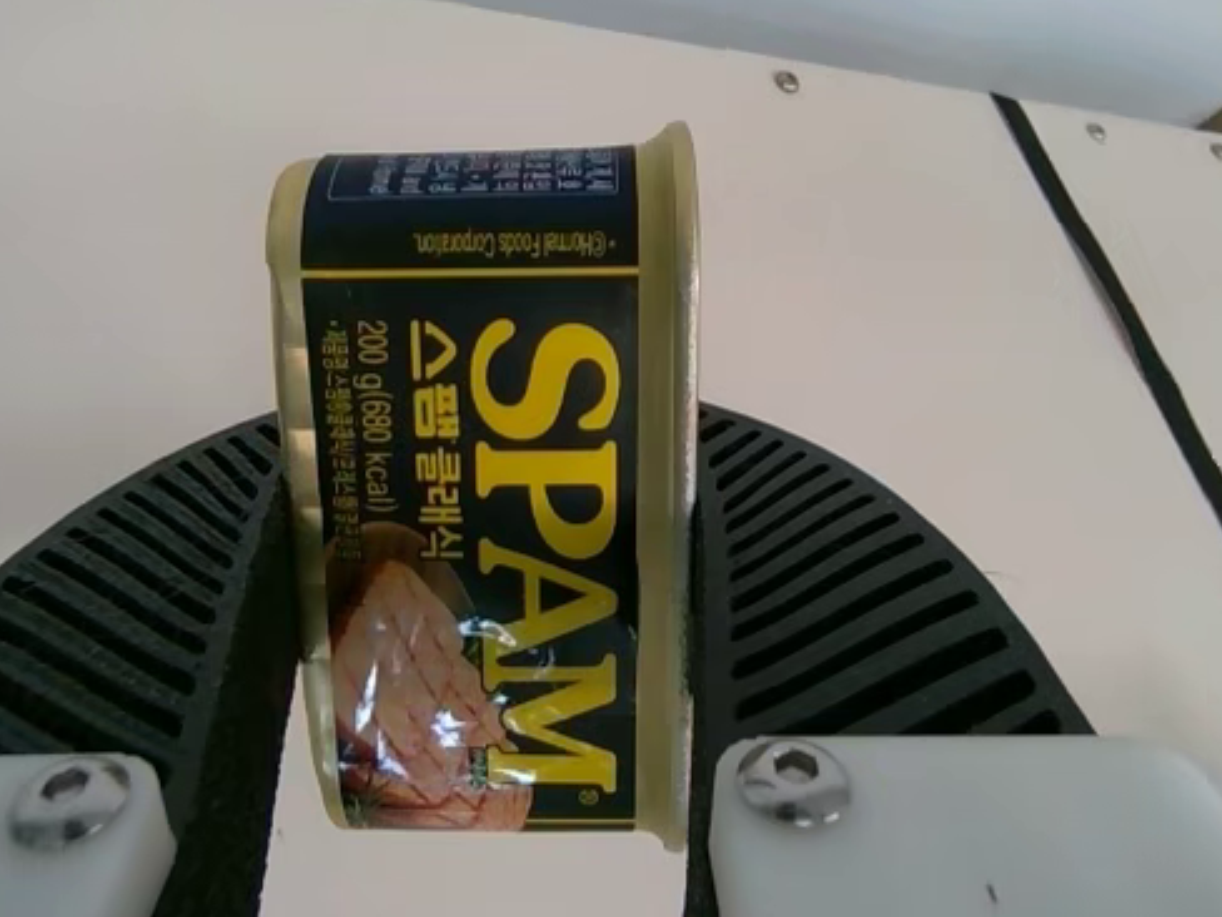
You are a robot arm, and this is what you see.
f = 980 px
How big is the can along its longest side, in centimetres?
~8.1 cm.

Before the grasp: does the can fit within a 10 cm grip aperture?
Yes.

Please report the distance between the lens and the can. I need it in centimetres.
~10.7 cm.

